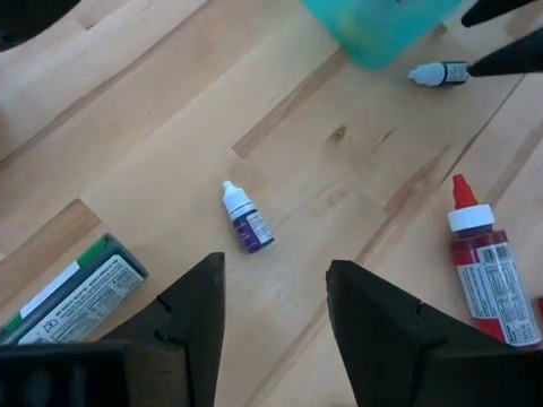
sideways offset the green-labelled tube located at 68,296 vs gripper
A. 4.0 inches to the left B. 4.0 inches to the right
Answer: A.
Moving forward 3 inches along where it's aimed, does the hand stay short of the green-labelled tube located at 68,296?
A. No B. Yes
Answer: A.
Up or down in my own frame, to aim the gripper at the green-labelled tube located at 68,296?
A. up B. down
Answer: B.
